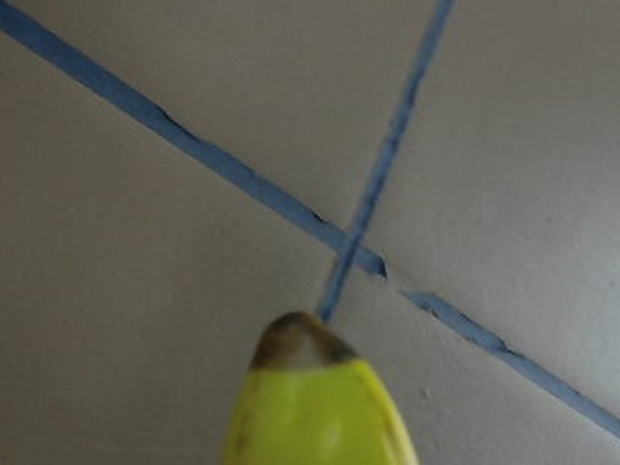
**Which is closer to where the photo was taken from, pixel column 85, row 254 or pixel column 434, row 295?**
pixel column 85, row 254

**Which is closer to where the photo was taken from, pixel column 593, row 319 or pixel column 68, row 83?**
pixel column 68, row 83

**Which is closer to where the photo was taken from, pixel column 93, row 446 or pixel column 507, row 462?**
pixel column 93, row 446

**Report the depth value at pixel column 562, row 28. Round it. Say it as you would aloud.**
forty-six centimetres

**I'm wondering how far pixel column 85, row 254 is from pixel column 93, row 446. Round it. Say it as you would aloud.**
seven centimetres

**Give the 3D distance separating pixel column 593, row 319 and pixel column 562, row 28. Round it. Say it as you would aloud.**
seventeen centimetres

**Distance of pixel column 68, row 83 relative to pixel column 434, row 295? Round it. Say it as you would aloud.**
twenty-one centimetres

